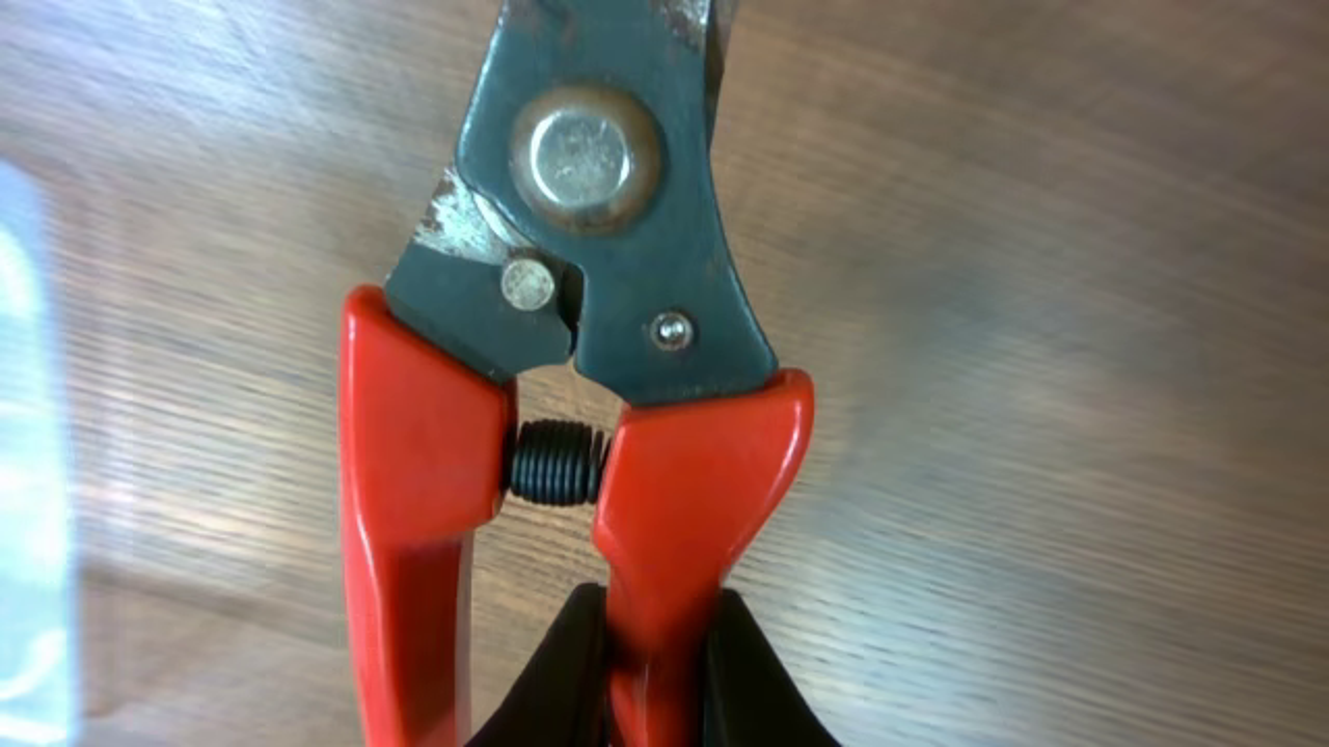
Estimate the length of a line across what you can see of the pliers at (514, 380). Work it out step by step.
Physical size ≈ 4.8 cm
Endpoints: (341, 390), (777, 366)
Size in the image = √((777 - 341)² + (390 - 366)²) = 437 px
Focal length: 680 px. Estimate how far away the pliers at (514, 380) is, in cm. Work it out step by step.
Distance from the camera = focal length × physical size / size in the image = 680 × 4.8 / 437 = 7.5 cm
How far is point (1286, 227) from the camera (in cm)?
13.7
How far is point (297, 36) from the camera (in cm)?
13.5
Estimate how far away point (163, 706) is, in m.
0.19
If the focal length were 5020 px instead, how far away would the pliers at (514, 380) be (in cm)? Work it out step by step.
Distance from the camera = focal length × physical size / size in the image = 5020 × 4.8 / 437 = 55.1 cm
